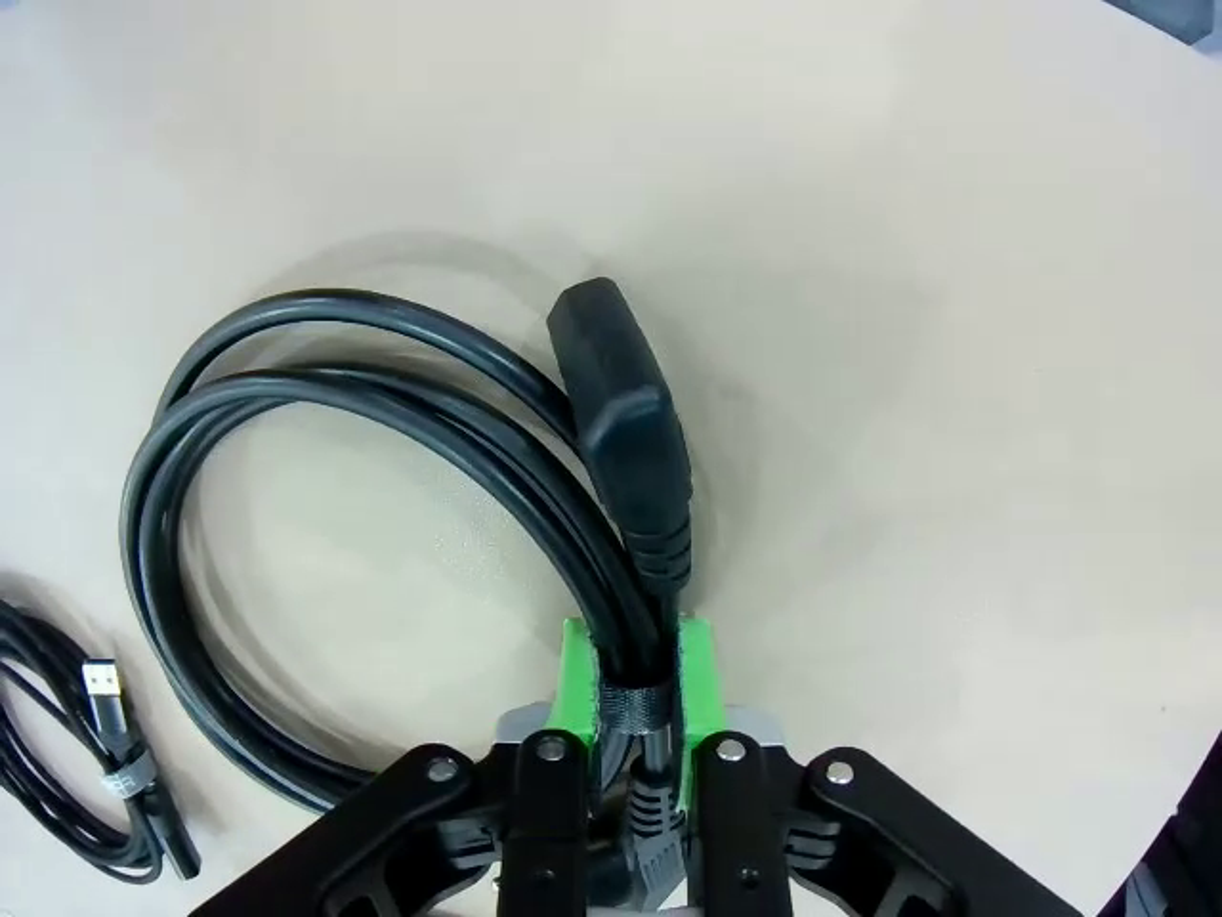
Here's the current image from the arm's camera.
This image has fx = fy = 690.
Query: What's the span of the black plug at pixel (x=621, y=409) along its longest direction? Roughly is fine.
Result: 6 cm
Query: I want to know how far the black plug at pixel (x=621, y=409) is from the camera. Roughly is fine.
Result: 10 cm
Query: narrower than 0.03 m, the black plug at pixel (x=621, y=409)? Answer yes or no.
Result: yes
